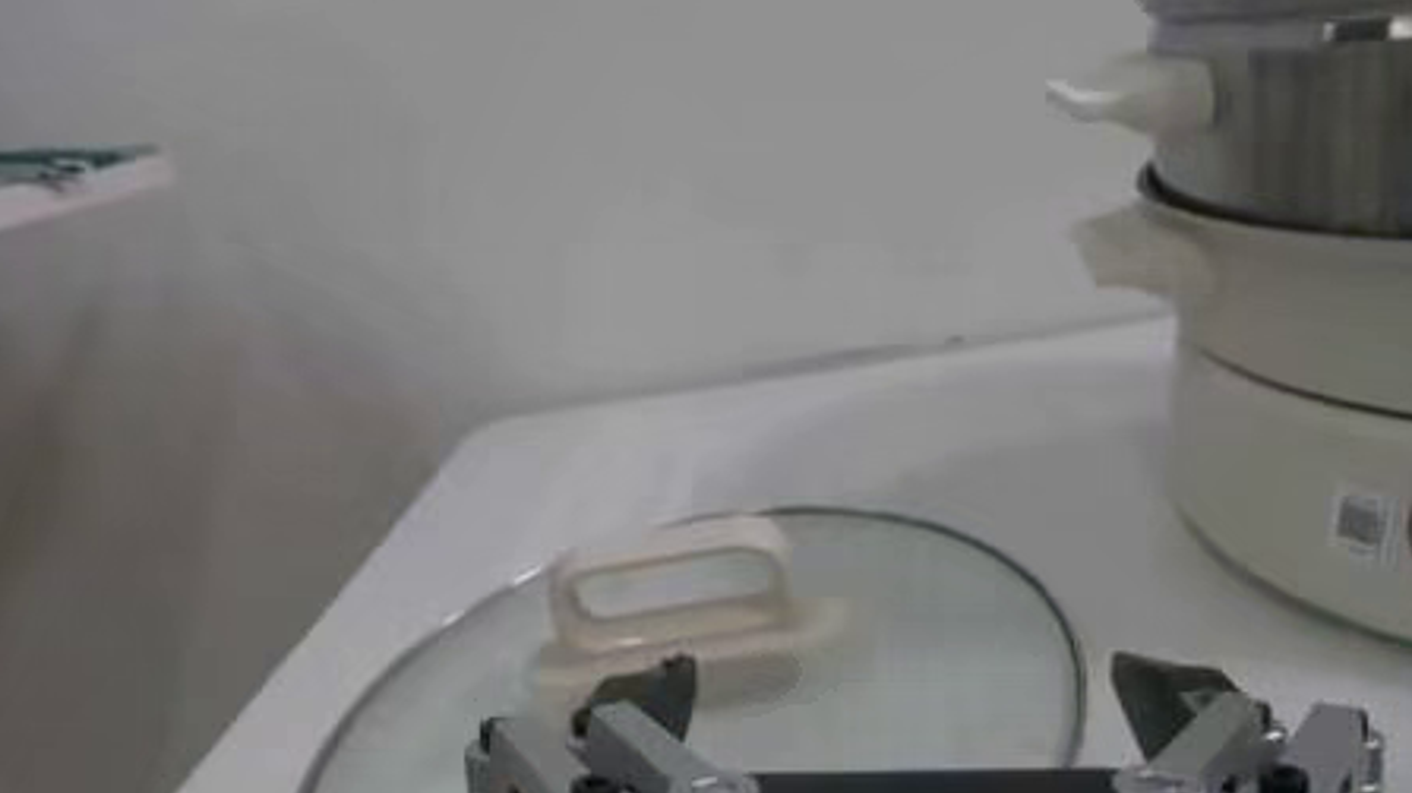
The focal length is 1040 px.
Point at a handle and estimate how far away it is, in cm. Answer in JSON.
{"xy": [740, 611], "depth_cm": 36.8}
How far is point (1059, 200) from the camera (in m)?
0.685
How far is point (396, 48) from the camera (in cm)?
63.8
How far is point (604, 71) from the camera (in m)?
0.647
